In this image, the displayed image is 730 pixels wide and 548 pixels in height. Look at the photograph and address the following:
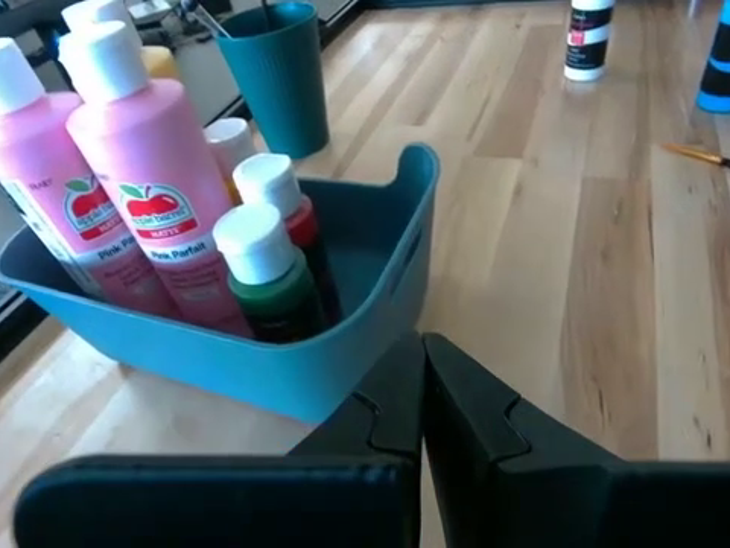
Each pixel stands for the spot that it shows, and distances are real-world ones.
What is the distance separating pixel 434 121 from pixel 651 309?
10.18 inches

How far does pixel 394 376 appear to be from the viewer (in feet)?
0.267

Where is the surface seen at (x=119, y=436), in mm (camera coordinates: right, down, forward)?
(-125, 82, 251)

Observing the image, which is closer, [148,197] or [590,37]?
[148,197]

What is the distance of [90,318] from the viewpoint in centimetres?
22.8

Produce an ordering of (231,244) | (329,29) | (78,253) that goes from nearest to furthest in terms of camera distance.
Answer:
(231,244) → (78,253) → (329,29)

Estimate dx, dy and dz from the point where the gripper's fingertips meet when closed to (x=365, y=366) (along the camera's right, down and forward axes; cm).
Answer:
(-1.2, 1.8, 9.4)

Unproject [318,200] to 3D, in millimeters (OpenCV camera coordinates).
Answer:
(-28, -45, 305)

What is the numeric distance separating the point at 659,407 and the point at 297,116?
0.325 meters

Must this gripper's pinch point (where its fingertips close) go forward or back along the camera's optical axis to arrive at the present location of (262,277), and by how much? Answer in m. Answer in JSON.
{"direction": "forward", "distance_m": 0.087}

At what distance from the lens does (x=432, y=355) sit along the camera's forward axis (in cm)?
9.1

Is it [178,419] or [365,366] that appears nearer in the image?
[365,366]

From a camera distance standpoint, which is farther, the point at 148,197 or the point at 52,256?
the point at 52,256

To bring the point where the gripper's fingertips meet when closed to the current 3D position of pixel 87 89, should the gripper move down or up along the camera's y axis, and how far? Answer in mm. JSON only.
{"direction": "up", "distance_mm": 91}

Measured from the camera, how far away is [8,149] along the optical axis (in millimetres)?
201

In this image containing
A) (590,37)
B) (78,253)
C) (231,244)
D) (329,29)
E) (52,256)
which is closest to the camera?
(231,244)

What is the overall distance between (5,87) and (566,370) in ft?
0.891

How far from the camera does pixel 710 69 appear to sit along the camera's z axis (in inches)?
14.20

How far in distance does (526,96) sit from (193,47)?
381.2 centimetres

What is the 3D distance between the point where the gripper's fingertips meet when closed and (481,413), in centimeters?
4.1

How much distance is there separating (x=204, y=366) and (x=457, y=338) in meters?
0.127

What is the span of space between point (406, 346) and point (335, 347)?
0.285ft

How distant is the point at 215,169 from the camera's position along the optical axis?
9.04 inches

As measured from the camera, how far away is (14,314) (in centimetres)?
31.3

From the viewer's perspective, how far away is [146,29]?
379.8 centimetres

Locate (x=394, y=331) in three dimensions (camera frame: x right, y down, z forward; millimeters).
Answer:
(14, 26, 223)

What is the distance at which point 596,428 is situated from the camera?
8.31 inches
